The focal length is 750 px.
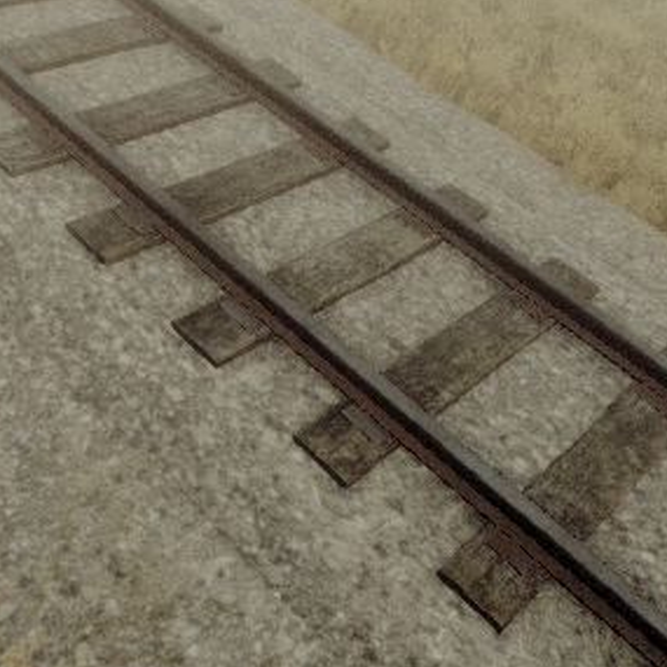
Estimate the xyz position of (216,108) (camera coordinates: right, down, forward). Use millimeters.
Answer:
(-854, -1652, 5827)

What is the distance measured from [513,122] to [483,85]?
46cm

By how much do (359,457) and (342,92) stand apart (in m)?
3.78

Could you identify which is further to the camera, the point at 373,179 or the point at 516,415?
the point at 373,179

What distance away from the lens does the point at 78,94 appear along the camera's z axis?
572 centimetres

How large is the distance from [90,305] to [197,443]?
109 centimetres

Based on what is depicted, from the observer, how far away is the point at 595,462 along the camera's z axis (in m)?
3.96

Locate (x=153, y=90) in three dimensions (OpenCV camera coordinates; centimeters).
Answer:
(-134, -181, 593)

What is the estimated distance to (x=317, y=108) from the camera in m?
5.70

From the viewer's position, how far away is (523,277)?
192 inches

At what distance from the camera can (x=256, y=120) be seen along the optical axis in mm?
5891

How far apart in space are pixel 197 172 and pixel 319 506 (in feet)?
8.93

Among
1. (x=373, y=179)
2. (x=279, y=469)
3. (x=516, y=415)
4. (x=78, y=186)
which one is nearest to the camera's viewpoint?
(x=279, y=469)

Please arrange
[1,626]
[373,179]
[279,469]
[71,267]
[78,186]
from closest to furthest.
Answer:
[1,626]
[279,469]
[71,267]
[78,186]
[373,179]

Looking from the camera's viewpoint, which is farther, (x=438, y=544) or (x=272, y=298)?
(x=272, y=298)

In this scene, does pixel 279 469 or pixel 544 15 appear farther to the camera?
pixel 544 15

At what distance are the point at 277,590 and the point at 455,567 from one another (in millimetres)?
831

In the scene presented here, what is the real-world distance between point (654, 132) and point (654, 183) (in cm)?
68

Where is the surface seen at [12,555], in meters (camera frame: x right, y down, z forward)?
(-1.41, 1.00, 3.36)

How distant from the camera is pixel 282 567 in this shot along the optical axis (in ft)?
11.3

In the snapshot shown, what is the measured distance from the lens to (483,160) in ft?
20.8

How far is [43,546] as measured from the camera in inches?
134

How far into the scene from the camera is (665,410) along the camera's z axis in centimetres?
431
